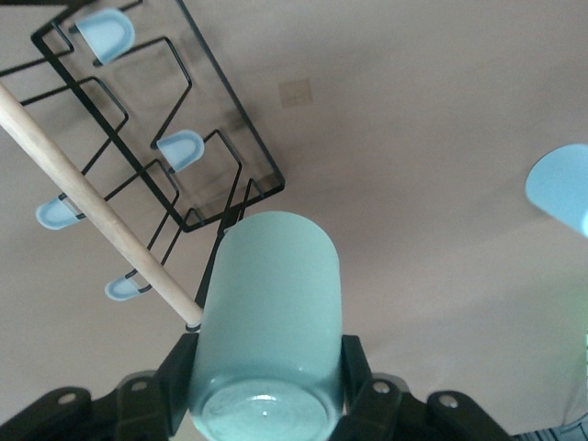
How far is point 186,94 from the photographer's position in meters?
0.33

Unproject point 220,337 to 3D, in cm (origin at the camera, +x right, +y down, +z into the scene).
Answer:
(-2.8, 4.3, 13.3)

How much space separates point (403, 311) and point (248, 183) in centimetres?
28.3

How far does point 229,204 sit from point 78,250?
20.5cm

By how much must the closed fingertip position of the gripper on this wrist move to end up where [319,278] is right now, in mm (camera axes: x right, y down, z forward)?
(21, -34, -3)

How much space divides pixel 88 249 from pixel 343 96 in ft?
1.14

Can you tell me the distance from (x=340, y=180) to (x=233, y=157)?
116mm

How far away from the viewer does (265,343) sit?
0.413 ft

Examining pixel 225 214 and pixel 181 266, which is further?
pixel 181 266

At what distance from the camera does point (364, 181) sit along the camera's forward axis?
0.39 meters

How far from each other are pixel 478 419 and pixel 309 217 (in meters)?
0.32

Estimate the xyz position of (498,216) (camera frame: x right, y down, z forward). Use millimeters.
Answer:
(234, -6, 408)

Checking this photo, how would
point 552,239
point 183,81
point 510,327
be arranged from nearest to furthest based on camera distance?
1. point 183,81
2. point 552,239
3. point 510,327

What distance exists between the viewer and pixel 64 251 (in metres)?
0.43

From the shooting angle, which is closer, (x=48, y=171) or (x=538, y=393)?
(x=48, y=171)

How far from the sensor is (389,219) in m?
0.41

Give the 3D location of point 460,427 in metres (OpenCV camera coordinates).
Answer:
(0.044, 0.055, 0.094)

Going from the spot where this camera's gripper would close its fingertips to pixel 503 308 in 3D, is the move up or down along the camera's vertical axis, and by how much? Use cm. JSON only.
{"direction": "down", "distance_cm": 6.0}

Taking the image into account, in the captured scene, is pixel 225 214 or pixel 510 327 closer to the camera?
pixel 225 214

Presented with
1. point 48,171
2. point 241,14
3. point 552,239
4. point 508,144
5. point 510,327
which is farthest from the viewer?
point 510,327

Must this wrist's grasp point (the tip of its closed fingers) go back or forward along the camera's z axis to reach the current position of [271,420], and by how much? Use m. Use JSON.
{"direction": "back", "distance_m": 0.037}

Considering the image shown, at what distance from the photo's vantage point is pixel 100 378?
570mm

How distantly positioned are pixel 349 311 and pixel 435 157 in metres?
0.24

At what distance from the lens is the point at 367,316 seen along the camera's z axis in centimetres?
49.5

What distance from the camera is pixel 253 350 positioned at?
0.12 m

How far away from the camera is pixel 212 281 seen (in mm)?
170

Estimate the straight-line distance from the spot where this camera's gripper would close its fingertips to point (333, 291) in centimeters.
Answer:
3.9
